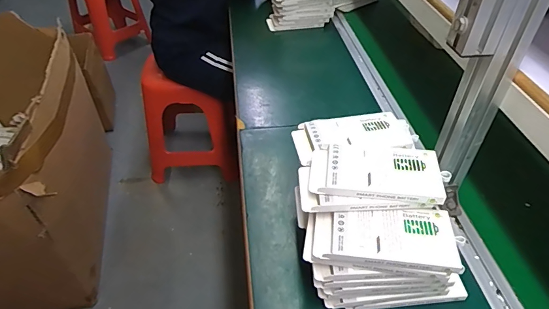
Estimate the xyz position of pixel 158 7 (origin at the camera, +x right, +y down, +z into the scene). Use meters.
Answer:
(-0.358, -0.454, 1.150)

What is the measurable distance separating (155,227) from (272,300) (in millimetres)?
1015

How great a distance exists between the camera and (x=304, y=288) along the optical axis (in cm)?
47.0

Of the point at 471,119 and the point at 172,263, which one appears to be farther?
the point at 172,263

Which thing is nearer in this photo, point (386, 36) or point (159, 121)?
point (386, 36)

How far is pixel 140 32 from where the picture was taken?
2223 mm

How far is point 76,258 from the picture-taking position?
1.03 meters

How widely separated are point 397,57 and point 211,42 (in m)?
0.58

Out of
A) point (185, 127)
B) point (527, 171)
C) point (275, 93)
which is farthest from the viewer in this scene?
point (185, 127)

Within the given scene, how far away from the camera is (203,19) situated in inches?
44.18

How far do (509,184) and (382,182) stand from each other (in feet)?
1.03

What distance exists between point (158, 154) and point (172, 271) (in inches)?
18.59

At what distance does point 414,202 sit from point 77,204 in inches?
36.18

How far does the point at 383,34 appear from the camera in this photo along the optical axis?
4.022 feet

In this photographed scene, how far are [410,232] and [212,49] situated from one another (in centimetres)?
93.9

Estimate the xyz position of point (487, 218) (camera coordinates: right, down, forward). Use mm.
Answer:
(329, 99, 557)

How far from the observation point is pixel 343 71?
883mm

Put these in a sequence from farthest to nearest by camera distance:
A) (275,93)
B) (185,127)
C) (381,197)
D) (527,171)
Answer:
(185,127) → (275,93) → (527,171) → (381,197)

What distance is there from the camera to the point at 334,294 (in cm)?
42.5

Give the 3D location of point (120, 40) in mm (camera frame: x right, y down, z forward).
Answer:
(-932, -693, 2263)

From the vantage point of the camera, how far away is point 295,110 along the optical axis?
75.9cm

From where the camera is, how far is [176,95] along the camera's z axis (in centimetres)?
132.6

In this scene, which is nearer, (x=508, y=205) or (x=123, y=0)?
(x=508, y=205)
